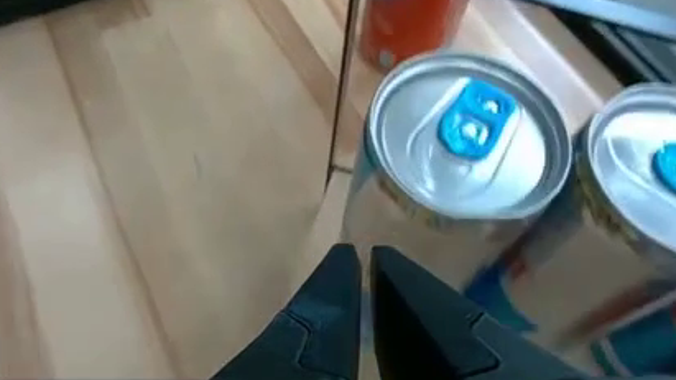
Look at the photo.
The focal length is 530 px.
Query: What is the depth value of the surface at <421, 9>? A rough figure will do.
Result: 12 inches
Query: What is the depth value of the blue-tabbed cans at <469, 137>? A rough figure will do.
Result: 5 inches
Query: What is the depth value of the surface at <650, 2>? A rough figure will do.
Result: 65 inches
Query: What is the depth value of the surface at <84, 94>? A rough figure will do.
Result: 14 inches
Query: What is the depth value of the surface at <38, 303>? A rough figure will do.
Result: 11 inches
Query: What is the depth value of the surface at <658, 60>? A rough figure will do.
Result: 15 inches
